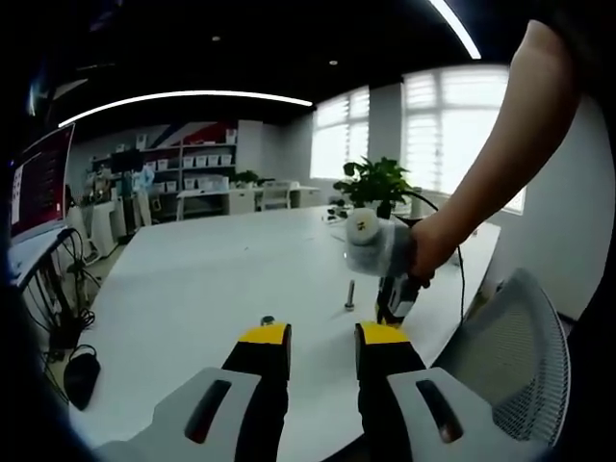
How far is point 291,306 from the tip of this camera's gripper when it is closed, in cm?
26.2

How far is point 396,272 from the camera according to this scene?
0.226 m

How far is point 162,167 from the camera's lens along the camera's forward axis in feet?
12.374

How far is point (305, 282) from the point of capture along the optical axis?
1.503 ft

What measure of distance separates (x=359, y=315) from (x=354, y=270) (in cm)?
15.5

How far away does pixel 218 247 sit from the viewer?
626 millimetres

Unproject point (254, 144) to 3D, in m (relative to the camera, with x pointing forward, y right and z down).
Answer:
(5.169, -1.843, -2.524)

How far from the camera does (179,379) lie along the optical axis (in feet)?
0.549

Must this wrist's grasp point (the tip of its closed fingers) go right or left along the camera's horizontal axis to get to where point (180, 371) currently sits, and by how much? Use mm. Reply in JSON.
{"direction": "left", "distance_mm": 188}

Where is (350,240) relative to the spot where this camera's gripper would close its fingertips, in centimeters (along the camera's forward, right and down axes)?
(9.2, 3.6, -4.4)

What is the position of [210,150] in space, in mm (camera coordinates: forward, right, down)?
(4465, -2866, -2188)

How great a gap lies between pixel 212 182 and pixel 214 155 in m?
2.141

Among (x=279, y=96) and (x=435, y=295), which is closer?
(x=435, y=295)

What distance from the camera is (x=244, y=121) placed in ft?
15.934

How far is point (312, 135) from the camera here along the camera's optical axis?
4.391 m

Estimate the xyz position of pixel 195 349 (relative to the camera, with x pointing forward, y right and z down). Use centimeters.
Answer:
(22.8, -18.6, 17.3)

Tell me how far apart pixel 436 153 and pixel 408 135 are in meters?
0.527

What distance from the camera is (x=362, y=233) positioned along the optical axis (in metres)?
0.207

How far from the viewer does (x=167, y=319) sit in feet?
0.896

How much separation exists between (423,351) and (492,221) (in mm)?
2321

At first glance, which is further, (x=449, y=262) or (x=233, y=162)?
(x=233, y=162)

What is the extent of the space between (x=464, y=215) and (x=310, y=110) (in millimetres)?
5173

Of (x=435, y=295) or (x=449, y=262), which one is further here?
(x=449, y=262)

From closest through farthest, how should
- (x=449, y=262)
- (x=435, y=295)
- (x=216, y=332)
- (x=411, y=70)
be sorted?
(x=216, y=332)
(x=435, y=295)
(x=449, y=262)
(x=411, y=70)

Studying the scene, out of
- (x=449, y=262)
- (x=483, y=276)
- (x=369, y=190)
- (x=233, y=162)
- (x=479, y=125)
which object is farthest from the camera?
(x=233, y=162)

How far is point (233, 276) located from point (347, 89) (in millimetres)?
4192

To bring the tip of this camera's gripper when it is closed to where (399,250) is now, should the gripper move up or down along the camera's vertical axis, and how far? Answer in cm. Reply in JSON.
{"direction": "up", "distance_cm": 3.2}
